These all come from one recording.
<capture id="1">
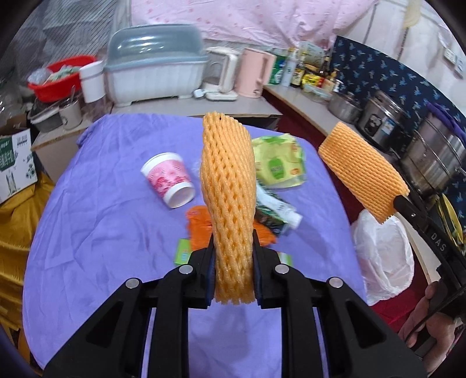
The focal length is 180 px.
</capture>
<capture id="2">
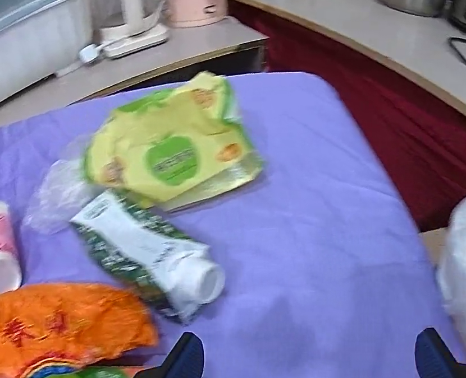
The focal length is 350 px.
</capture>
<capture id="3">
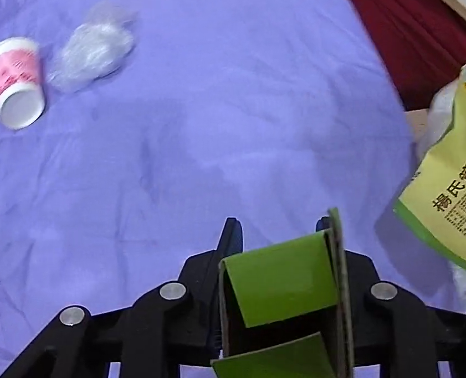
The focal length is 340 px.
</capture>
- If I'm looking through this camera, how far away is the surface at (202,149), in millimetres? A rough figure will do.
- 299 millimeters
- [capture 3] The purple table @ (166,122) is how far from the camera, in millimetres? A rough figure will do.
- 310 millimeters
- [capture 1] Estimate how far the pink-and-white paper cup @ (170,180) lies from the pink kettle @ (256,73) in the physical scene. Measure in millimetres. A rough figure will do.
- 693 millimeters
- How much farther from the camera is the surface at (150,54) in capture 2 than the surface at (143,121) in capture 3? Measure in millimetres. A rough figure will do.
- 348 millimeters
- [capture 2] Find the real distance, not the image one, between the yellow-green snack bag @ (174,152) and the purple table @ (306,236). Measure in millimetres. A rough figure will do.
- 136 millimeters
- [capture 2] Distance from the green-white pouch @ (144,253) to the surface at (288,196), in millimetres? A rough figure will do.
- 145 millimeters
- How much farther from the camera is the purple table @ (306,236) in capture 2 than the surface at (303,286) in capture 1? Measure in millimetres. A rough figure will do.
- 225 millimeters
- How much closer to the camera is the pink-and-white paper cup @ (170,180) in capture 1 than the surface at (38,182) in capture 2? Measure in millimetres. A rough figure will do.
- 96 millimeters
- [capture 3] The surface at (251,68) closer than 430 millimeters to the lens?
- yes
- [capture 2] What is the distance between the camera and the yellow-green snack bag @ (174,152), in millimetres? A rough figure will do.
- 299 millimeters
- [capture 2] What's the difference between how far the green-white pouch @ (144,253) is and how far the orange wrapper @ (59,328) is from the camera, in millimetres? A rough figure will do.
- 47 millimeters
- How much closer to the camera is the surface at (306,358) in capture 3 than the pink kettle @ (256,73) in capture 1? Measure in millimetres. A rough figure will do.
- 618 millimeters
